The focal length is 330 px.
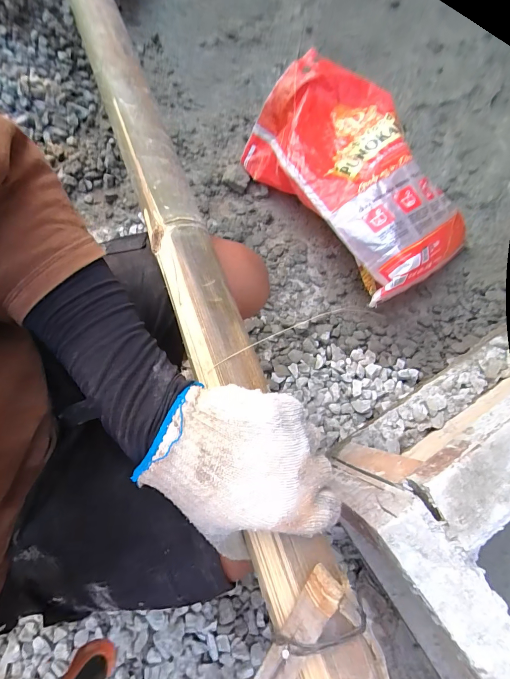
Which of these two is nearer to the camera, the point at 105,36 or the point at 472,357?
the point at 105,36

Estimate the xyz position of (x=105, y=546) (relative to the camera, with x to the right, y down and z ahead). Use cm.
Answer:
(-13.3, 18.4, 29.5)

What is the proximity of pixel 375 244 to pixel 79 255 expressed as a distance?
0.534 m

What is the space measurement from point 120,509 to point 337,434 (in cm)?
44.3

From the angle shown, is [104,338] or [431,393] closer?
[104,338]

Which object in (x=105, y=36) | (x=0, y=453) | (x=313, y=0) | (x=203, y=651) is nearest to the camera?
(x=0, y=453)

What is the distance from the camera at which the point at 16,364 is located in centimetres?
29.0

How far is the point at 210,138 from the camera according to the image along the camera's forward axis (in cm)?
88.8

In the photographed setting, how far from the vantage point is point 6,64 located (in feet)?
2.512

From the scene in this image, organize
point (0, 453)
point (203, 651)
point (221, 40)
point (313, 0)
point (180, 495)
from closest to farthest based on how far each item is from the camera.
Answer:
point (180, 495) → point (0, 453) → point (203, 651) → point (221, 40) → point (313, 0)

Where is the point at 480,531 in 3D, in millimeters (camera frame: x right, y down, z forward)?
(189, 161, 278)

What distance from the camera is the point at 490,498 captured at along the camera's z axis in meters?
0.285

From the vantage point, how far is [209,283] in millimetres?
299

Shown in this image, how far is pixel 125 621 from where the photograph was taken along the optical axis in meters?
0.571

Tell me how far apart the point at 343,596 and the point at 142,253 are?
0.353 metres

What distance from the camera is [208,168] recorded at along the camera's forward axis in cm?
85.9

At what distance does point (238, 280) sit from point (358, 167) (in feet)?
1.485

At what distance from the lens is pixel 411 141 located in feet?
3.050

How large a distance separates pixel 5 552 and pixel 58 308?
24.1cm

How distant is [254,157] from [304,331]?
0.443 meters

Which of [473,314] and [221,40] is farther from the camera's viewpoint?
[221,40]

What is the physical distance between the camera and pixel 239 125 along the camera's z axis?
901 millimetres

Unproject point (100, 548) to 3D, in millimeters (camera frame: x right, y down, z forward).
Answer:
(-137, 187, 296)
